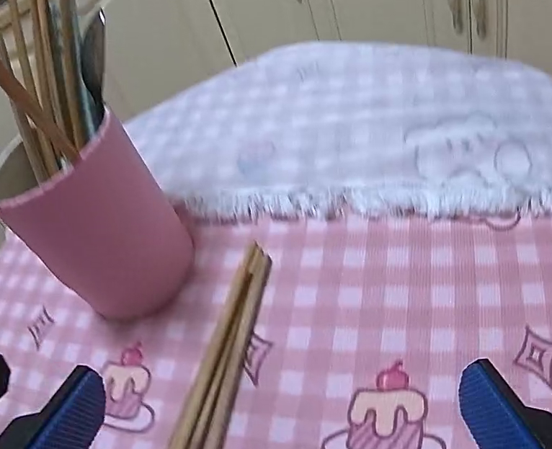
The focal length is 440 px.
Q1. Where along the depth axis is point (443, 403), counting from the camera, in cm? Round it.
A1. approx. 18 centimetres

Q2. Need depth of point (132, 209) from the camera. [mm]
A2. approx. 223 millimetres

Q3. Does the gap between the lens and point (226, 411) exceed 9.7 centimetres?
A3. yes

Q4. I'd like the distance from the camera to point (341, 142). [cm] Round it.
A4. approx. 30 centimetres

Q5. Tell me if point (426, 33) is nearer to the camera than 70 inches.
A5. yes

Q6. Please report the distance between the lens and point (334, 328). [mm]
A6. approx. 221 millimetres

